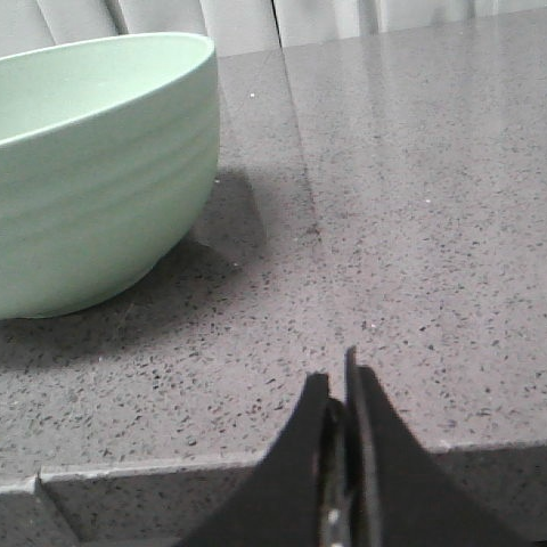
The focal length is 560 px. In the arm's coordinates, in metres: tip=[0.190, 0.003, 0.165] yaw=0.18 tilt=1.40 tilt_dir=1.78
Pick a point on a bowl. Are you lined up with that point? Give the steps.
Bowl: at (96, 131)
Spot straight below the gripper: below the picture
Offset right in the picture ≈ -0.078 m
Offset up in the picture ≈ 0.107 m
Picture right, in the arm's axes = (cos(yaw), sin(yaw)) = (cos(0.18), sin(0.18)) = (0.984, 0.179)
Picture up, in the arm's axes = (-sin(yaw), cos(yaw)) = (-0.179, 0.984)
Move = offset right × picture right + offset up × picture up = -0.078 × (0.984, 0.179) + 0.107 × (-0.179, 0.984) = (-0.096, 0.091) m
Goal = tip + move = (0.190, 0.003) + (-0.096, 0.091) = (0.094, 0.094) m
Length of the move = √((-0.096)² + 0.091²) = 0.132 m
Lined up (within 0.02 m)? 0.132 ≥ 0.02, so no
